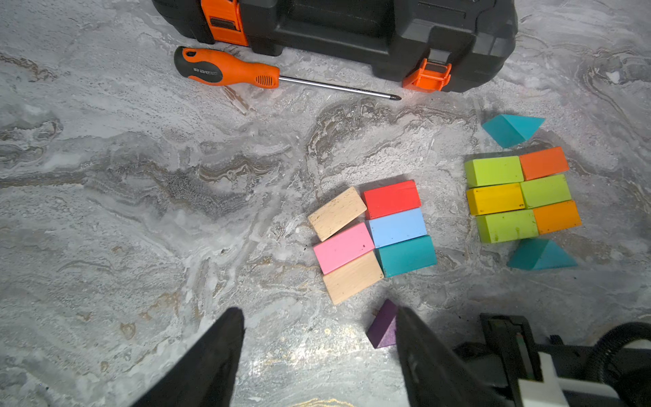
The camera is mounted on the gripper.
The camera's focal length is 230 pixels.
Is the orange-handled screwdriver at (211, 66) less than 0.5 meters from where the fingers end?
Yes
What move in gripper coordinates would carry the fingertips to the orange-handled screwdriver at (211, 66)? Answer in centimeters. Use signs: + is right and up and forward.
(-11, 9, 21)
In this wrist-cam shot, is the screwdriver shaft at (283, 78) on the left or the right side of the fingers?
left
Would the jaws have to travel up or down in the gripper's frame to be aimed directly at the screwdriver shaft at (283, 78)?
up
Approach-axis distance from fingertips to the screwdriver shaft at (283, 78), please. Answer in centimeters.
24
